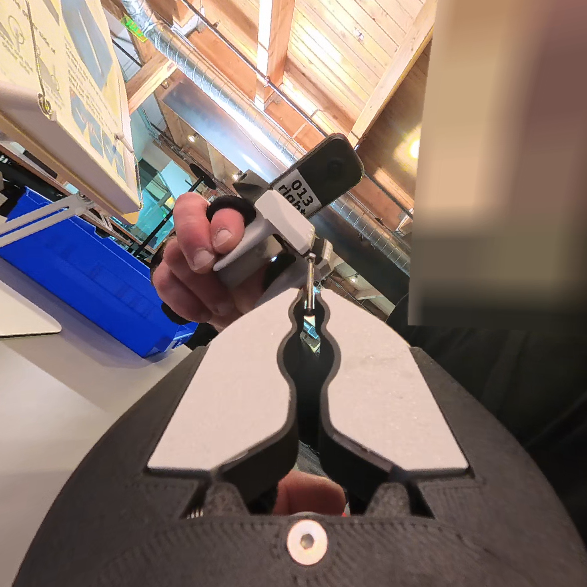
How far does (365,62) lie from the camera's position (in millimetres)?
3264

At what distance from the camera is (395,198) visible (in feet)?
12.810

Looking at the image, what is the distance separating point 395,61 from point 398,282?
2.759 metres

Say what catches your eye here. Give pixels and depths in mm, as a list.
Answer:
- tilted sign board (50,59): 290 mm

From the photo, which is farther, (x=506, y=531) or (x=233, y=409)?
(x=233, y=409)

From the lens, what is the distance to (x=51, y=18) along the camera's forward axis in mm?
299

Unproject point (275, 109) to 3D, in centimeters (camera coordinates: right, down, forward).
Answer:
(-22.0, -239.0, 447.4)

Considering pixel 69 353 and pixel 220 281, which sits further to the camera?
pixel 69 353

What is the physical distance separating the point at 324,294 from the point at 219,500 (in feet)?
0.258

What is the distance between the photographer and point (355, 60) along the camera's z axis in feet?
10.919

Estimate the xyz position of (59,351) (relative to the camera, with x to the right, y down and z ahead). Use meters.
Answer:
(-0.246, 0.063, 0.351)

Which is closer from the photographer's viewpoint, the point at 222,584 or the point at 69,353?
the point at 222,584

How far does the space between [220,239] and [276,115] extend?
16.047 ft

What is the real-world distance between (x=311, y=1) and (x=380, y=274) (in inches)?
120.68

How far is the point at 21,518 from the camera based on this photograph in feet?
0.536

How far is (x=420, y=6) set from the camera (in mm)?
2554

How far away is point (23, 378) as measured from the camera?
271mm

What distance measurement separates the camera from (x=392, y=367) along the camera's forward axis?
3.34 inches
